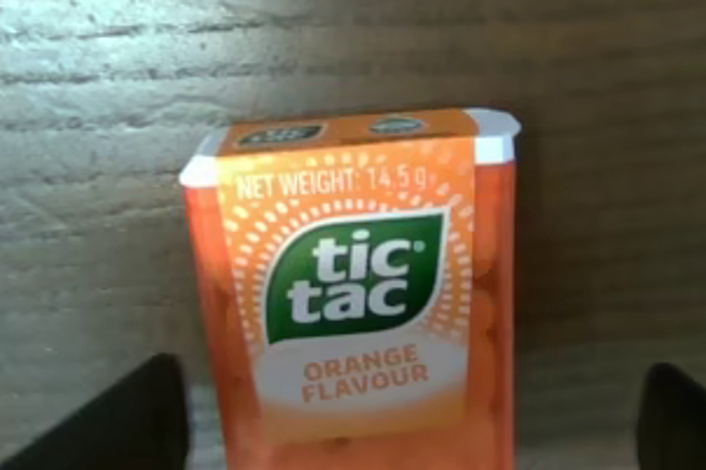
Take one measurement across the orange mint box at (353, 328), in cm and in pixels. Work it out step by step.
Physical size ≈ 3.5 cm
Endpoints: (206, 328), (513, 328)
Apparent size = 513 - 206 = 307 px
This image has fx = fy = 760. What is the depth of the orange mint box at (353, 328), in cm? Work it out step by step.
Distance = focal length · physical size / apparent size = 760 · 3.5 / 307 = 8.7 cm
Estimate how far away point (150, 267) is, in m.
0.102
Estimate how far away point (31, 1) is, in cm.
9.2
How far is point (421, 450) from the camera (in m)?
0.090
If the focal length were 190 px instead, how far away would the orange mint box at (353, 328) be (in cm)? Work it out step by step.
Distance = focal length · physical size / apparent size = 190 · 3.5 / 307 = 2.2 cm
